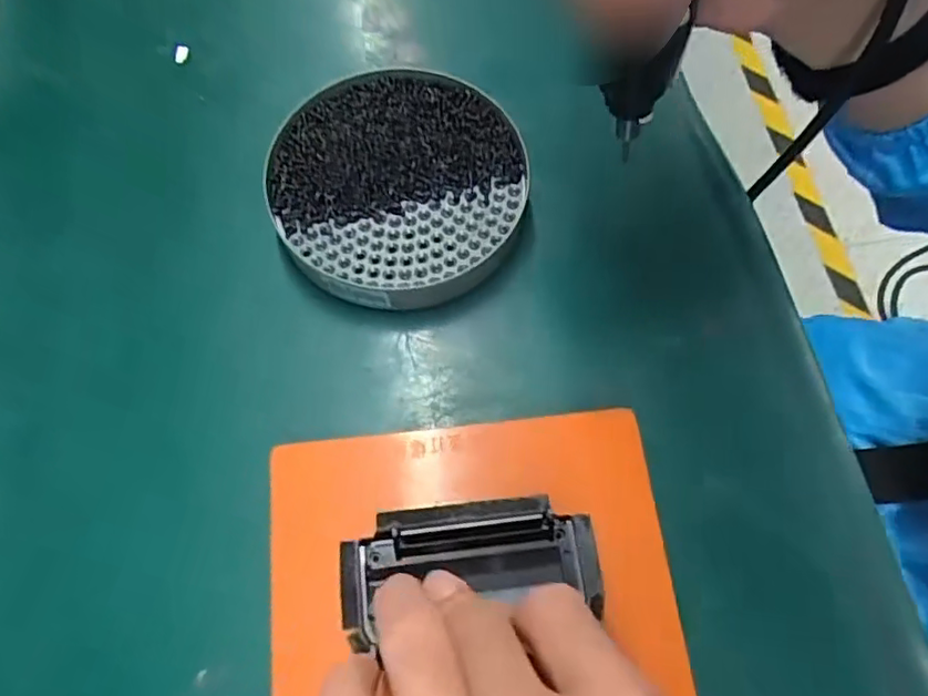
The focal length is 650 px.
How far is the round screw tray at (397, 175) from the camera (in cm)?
29.8
